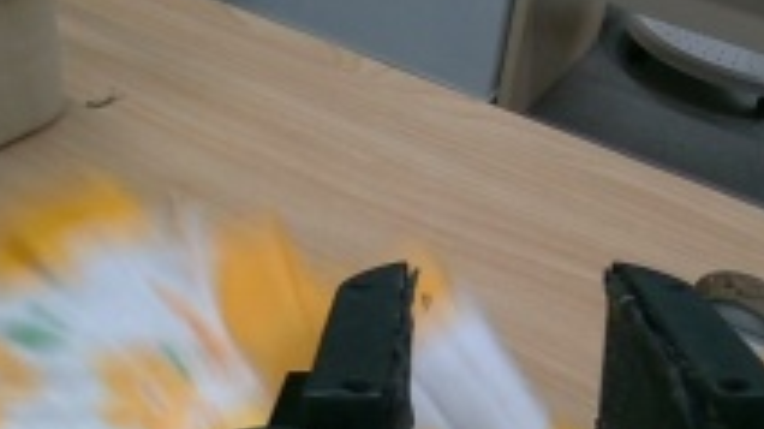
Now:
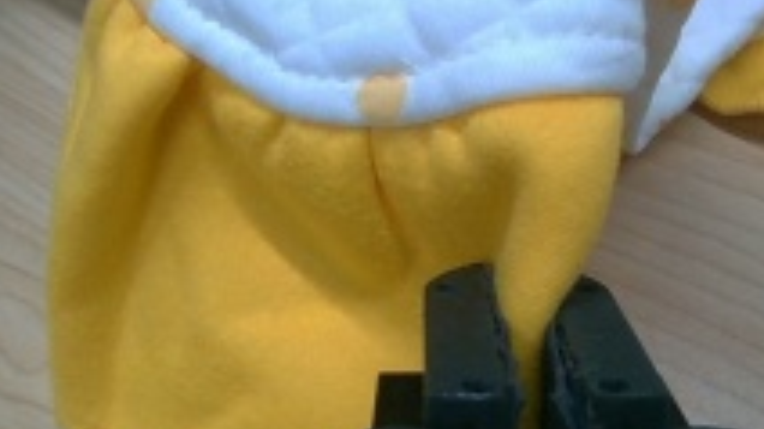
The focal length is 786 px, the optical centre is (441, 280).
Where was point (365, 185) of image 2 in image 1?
out of view
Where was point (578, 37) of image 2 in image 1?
out of view
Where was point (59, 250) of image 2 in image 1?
out of view
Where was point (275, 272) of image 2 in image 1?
out of view
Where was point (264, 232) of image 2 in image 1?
out of view
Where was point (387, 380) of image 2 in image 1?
on the gripper
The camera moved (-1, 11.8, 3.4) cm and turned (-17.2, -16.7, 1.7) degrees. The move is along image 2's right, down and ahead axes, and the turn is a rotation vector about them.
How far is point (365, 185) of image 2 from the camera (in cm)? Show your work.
Match in image 1: out of view, so can't triangulate
Depth by eye ≈ 10.1 cm
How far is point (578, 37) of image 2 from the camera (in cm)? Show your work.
Match in image 1: out of view, so can't triangulate
Depth by eye ≈ 8.8 cm
